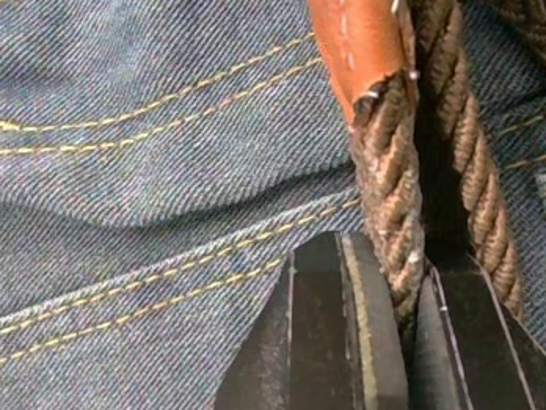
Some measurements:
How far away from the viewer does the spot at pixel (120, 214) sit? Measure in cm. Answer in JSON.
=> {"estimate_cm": 10.7}
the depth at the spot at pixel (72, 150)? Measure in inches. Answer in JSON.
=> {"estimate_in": 4.5}
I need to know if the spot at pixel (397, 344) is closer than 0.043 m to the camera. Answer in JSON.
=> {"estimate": false}
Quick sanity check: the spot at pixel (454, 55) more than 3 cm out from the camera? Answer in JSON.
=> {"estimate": true}
